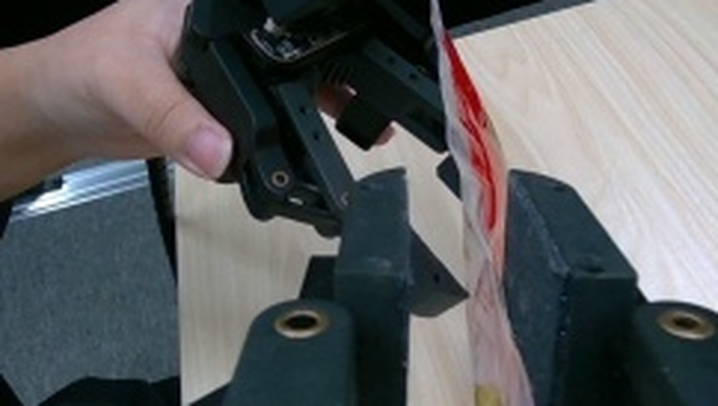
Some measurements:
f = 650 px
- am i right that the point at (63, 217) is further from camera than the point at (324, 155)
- Yes
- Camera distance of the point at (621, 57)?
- Roughly 43.5 cm
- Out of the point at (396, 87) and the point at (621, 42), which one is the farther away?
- The point at (621, 42)
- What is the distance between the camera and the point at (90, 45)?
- Roughly 23.8 cm
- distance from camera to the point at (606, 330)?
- Roughly 7.5 cm
